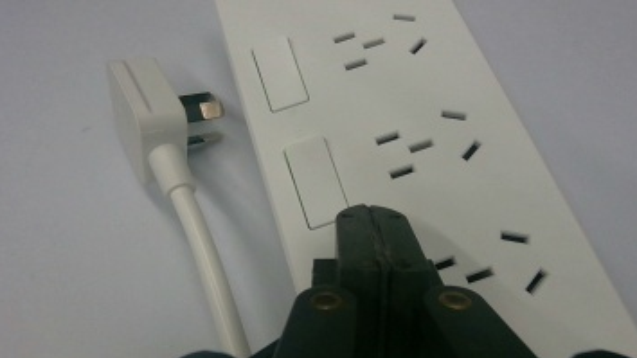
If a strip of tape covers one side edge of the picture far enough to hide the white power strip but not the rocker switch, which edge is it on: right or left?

right

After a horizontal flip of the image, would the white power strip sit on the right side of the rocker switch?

no

